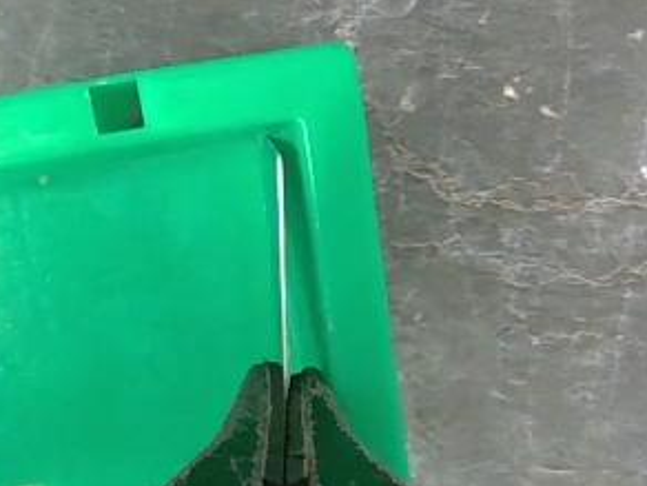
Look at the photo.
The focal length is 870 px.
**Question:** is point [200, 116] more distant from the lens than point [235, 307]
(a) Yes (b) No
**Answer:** b

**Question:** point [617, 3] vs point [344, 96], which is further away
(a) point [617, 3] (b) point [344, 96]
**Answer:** a

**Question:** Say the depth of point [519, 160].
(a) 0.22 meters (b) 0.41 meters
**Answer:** a

